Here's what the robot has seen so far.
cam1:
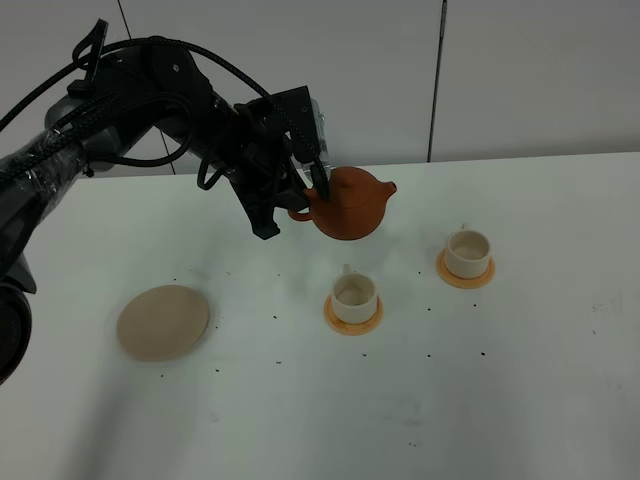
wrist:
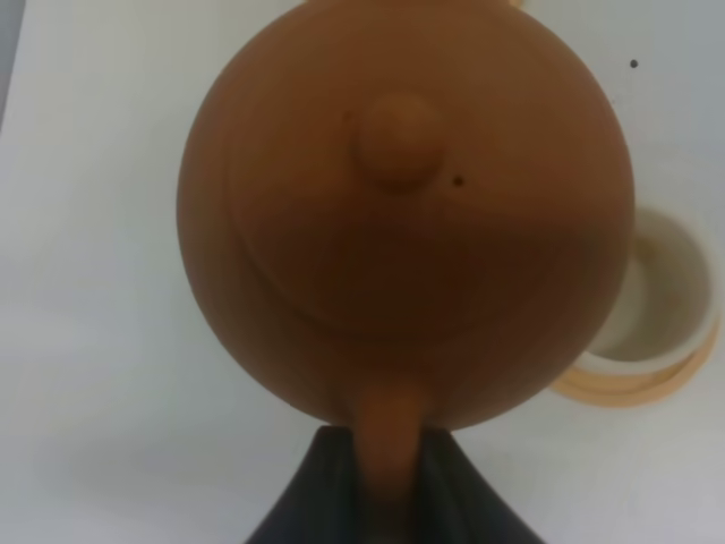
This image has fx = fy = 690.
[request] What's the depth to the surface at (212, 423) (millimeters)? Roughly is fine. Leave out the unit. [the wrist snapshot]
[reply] 260
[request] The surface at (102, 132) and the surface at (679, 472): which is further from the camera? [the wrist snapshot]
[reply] surface at (102, 132)
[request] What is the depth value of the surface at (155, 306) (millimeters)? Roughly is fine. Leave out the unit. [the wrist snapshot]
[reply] 267
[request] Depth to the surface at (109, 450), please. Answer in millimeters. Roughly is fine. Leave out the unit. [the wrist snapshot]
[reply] 268
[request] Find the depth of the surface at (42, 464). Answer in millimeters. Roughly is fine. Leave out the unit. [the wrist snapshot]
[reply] 273
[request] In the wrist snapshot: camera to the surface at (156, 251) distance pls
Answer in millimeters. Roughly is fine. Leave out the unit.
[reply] 267
